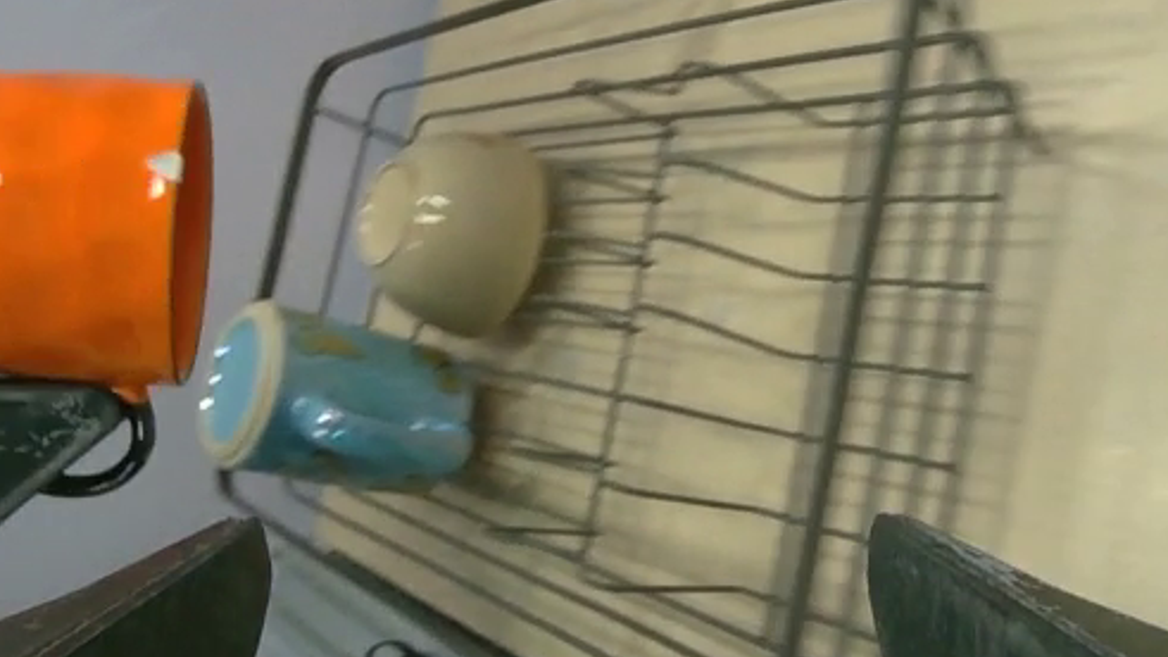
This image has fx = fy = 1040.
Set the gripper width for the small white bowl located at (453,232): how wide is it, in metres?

0.100 m

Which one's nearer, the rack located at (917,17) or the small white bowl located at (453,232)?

the rack

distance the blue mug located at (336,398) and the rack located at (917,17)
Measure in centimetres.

32.9 cm

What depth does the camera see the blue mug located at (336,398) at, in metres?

0.497 m

